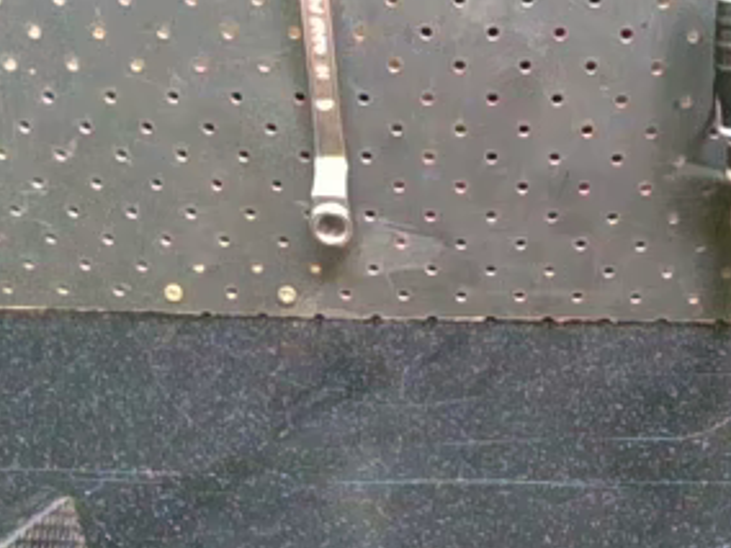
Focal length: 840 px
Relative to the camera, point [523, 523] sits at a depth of 11.2 in.
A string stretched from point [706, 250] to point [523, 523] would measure 5.8 in.
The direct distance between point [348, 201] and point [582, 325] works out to 4.7 in.
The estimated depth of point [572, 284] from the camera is 14.4 in.
